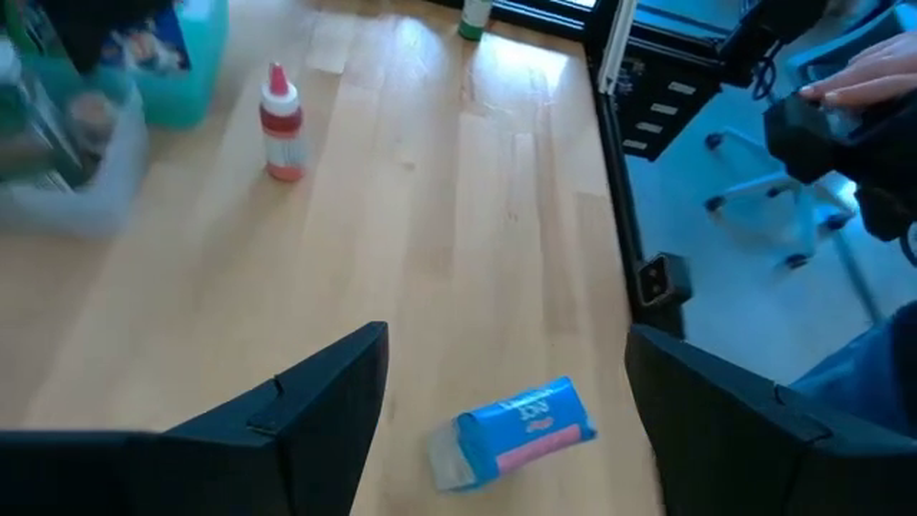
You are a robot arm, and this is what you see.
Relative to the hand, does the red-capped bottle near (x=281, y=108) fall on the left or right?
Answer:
left
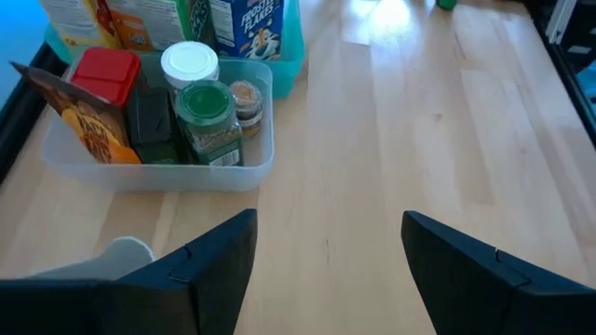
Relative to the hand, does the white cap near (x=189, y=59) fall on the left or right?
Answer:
left
